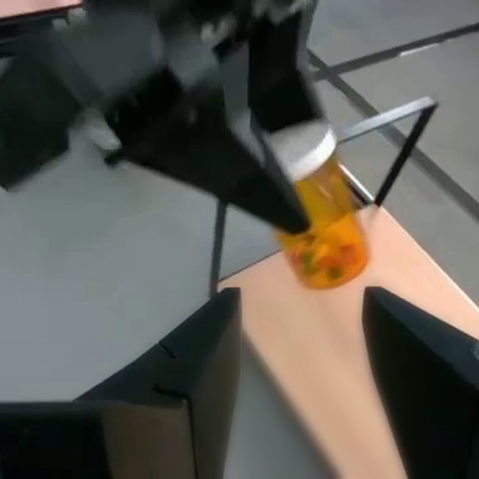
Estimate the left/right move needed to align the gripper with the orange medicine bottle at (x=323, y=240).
0.013 meters right.

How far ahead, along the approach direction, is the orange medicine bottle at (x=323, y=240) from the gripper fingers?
0.083 meters.

